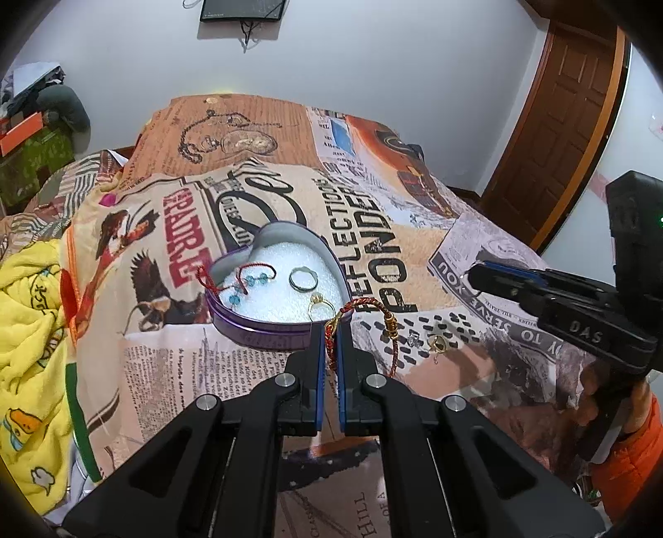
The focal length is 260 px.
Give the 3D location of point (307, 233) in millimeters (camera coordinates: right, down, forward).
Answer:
(-21, -27, 208)

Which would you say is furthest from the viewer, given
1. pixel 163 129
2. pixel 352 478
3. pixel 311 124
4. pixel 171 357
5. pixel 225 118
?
pixel 311 124

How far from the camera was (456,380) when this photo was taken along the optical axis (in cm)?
18.3

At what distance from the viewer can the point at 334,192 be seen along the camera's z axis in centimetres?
29.8

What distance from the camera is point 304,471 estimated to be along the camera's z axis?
10.7cm

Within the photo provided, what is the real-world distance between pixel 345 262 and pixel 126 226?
26.0 cm

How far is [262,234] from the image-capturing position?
0.196m

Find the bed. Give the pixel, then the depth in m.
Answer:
(414, 265), 0.260 m

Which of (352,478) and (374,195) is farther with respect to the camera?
(374,195)

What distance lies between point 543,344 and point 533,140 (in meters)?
2.020

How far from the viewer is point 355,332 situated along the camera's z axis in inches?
7.50

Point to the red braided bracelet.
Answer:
[365,308]

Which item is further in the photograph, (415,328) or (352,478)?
(415,328)

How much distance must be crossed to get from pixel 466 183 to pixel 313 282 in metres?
2.247

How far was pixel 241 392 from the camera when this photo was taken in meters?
0.134

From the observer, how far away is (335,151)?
0.565m

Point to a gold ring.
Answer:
(319, 304)

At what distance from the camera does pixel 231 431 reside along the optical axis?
6.1cm

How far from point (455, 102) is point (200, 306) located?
6.254ft

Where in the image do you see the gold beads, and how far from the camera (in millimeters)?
[390,325], 151 millimeters

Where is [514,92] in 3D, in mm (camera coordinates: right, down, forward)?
(1483, -1419, 1294)

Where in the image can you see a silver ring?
[303,277]

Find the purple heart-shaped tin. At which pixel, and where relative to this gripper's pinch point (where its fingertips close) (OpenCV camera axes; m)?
[265,331], offset (-0.041, 0.005, 0.017)
